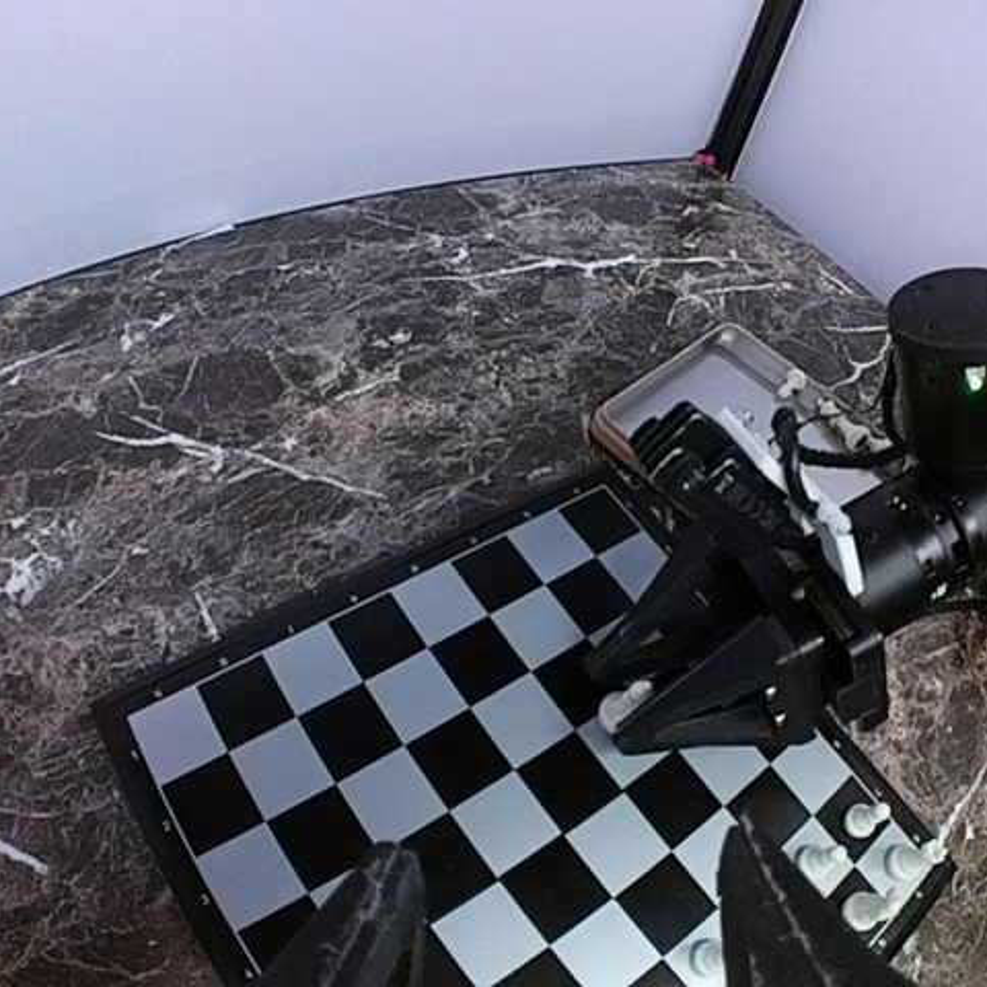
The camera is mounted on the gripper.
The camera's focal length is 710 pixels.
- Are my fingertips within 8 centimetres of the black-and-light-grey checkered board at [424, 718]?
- no
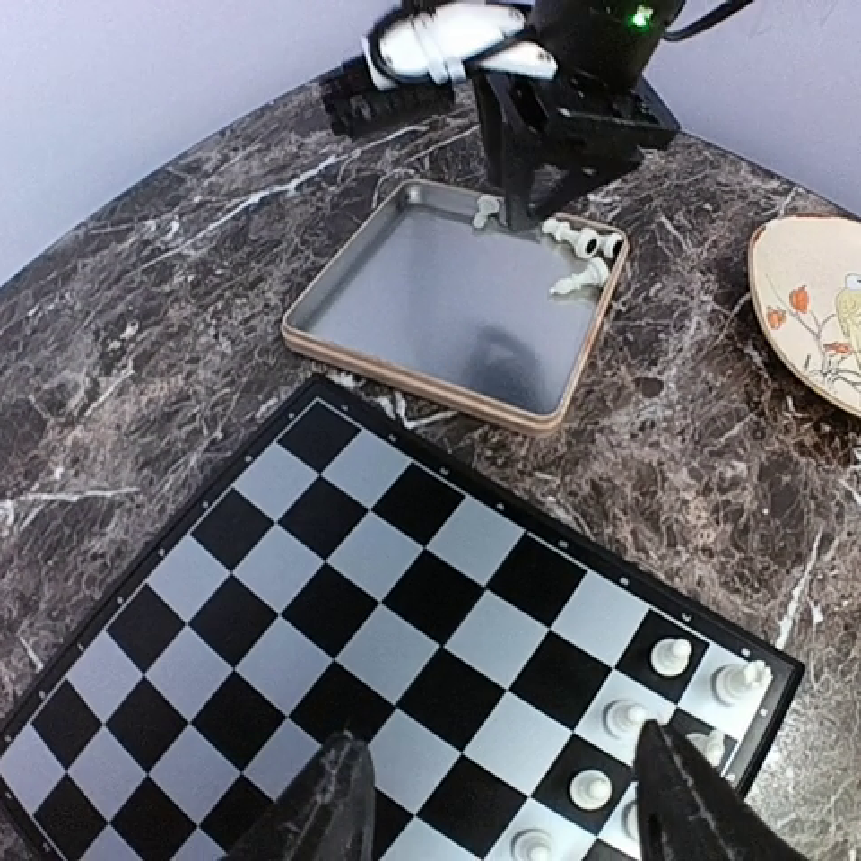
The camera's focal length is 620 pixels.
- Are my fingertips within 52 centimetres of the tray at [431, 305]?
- yes
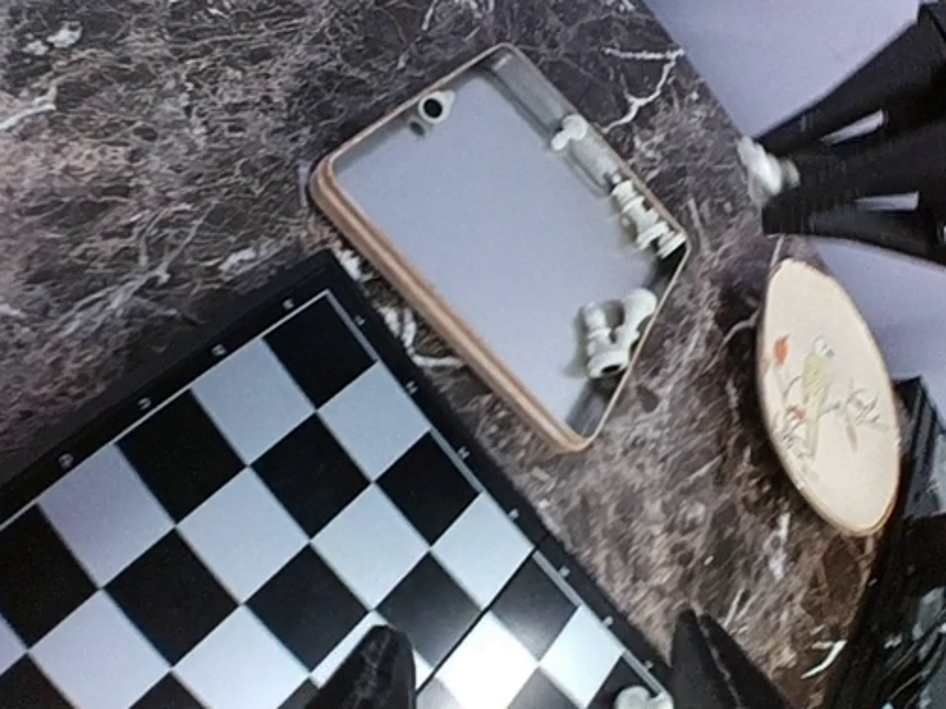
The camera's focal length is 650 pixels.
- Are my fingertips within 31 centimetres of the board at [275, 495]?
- yes
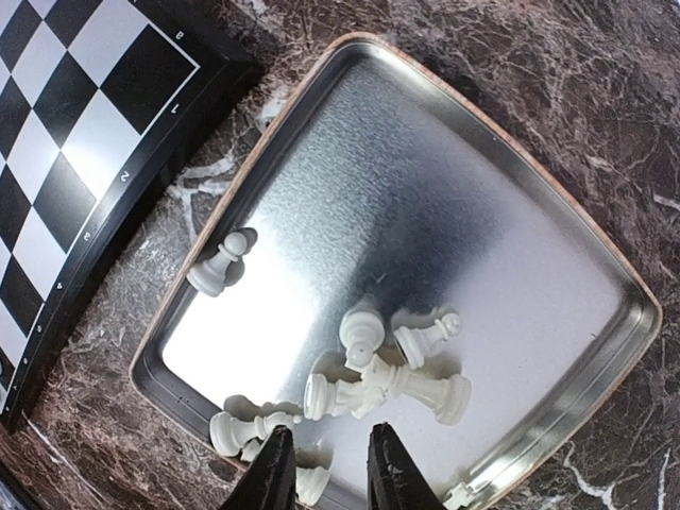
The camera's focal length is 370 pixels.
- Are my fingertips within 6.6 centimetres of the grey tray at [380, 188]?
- no
